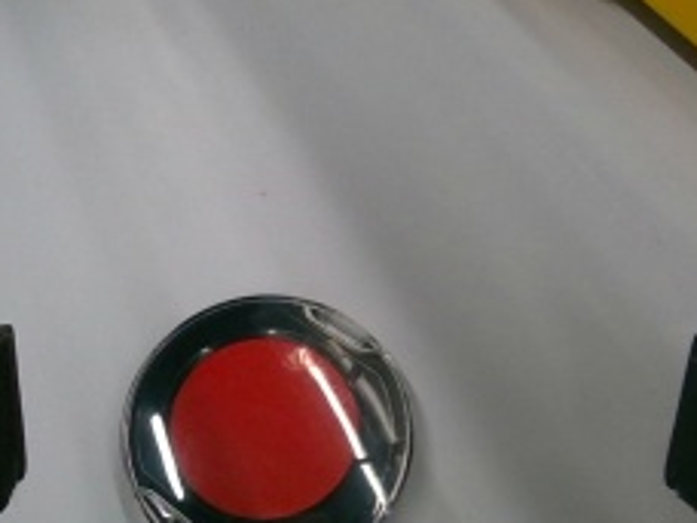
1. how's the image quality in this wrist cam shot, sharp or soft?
It's a bit soft and grainy, with bright streaky reflections on the shiny object.
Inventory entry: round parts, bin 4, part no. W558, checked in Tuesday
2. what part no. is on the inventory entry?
The part number is W558.
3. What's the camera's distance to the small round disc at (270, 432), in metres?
0.141
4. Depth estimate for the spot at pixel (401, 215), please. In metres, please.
0.180
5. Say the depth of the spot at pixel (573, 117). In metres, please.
0.203
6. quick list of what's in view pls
A round shiny disc with a red centre and dark rim, a pale grey-white surface, two black gripper fingertips at the sides, and part of something yellow with a dark edge in the top right corner.
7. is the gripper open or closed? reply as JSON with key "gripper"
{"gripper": "open"}
